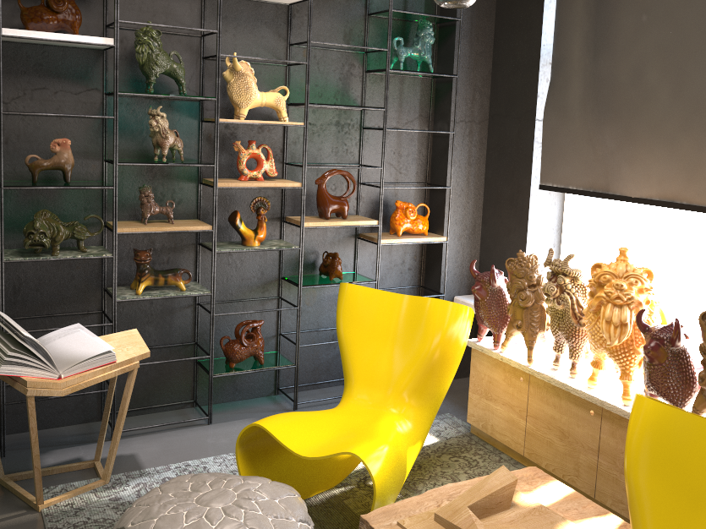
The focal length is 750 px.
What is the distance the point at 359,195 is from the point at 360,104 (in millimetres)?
553

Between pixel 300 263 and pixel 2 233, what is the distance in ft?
4.92

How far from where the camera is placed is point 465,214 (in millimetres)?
4751

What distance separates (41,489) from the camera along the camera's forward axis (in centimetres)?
313

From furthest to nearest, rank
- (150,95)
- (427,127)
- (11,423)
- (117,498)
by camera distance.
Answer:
(427,127) > (11,423) > (150,95) > (117,498)

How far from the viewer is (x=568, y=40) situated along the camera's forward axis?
13.3 feet

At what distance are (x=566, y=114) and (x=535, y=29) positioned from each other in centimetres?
58

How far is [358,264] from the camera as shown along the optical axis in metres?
4.64

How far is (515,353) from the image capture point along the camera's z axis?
12.3 ft

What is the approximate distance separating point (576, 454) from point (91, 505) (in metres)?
2.09

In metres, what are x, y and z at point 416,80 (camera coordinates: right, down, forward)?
(0.40, -1.15, 4.61)

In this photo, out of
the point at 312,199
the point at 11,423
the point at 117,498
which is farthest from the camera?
the point at 312,199

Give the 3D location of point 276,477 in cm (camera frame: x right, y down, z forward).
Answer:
(-33, 90, 327)

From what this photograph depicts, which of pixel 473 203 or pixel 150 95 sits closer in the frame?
pixel 150 95

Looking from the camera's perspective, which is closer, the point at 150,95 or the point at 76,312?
the point at 150,95

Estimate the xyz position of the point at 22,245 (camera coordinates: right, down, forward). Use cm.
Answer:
(-163, -10, 371)

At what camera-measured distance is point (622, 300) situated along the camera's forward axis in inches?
118

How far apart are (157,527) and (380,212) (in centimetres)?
237

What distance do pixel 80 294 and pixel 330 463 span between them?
5.10ft

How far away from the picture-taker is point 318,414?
10.7ft

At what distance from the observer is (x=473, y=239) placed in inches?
190

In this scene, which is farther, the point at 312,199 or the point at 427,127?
the point at 427,127

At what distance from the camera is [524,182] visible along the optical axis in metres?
4.44
